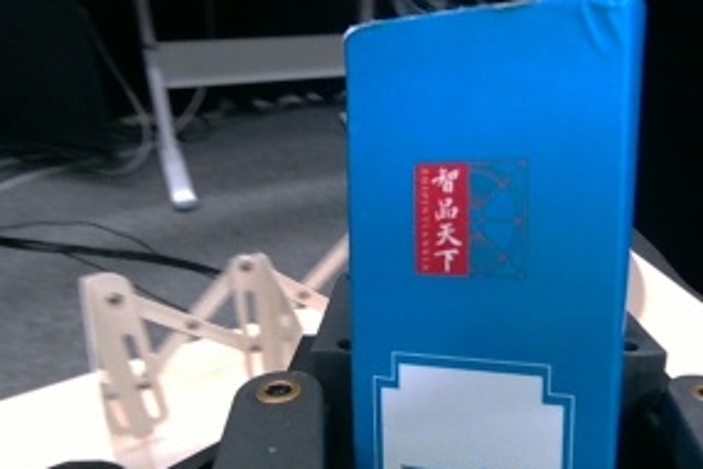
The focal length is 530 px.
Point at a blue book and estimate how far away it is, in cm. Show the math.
Position in the image: (495, 87)
Edges: (352, 282), (625, 282)
Apparent size = 625 - 352 = 273 px
Actual size ≈ 3.4 cm
Distance = focal length · actual size / apparent size = 530 · 3.4 / 273 = 6.6 cm
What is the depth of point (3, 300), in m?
1.304
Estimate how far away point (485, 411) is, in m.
0.069
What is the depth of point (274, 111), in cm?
227.0
